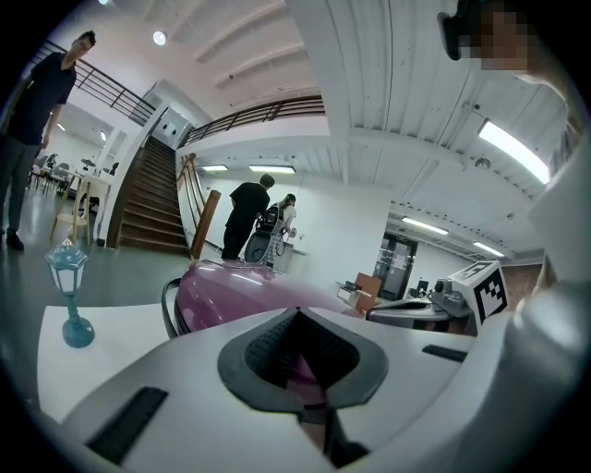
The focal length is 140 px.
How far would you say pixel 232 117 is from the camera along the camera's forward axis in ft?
9.669

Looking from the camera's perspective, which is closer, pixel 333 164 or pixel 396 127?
pixel 396 127

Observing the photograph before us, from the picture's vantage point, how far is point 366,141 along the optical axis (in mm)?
1542

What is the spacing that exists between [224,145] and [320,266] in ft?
10.790

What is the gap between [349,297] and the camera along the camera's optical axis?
6.653ft

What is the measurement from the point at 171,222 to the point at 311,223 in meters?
2.855

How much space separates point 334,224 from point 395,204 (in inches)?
74.14

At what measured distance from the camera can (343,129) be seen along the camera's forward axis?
143.3 centimetres

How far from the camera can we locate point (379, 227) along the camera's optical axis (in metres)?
2.443

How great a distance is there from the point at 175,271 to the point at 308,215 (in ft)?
8.303

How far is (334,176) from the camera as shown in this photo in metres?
2.881

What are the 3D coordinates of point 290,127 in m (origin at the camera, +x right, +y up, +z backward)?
(-0.076, 1.790, -1.895)

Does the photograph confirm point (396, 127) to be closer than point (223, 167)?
Yes

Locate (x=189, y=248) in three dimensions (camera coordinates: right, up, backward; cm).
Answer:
(-191.7, -19.6, -218.6)

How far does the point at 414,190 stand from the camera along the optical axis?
223.8cm

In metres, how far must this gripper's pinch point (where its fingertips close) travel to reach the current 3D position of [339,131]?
2.047

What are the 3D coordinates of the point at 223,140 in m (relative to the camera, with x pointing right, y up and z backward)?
(-1.615, 2.184, -2.549)

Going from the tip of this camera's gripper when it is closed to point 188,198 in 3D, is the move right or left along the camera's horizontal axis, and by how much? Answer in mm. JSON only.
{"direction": "left", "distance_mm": 2381}

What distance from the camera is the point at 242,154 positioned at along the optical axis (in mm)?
3099

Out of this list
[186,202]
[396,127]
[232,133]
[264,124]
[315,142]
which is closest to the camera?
[396,127]

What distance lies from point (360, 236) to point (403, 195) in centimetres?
145.4

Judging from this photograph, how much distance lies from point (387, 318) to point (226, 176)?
16.806 feet

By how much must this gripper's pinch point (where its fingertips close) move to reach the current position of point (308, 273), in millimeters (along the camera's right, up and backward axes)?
(268, -667, -2640)

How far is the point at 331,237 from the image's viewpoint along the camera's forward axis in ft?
8.906

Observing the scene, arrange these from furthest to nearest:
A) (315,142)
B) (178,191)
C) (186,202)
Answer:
(186,202), (178,191), (315,142)

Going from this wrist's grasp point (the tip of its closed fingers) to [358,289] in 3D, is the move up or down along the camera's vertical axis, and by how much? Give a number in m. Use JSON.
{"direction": "down", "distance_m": 0.820}
